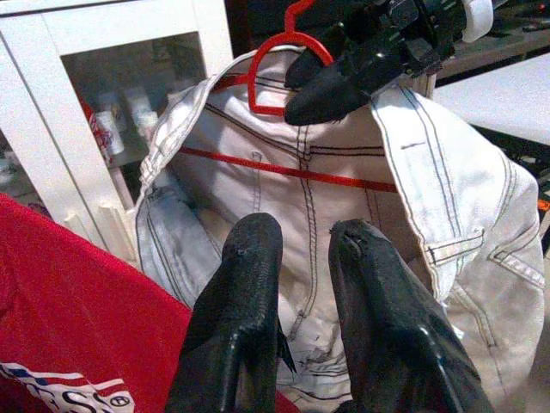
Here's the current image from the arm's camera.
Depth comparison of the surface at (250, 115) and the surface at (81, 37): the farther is the surface at (81, 37).
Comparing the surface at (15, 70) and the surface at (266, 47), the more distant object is the surface at (15, 70).
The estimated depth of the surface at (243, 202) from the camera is 37.2 centimetres.
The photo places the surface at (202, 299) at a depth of 6.8 centimetres.
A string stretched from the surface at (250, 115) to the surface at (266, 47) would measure 6.4 centimetres.
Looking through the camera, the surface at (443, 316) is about 6.3 centimetres away.
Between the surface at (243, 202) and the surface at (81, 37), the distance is 42.7 centimetres.
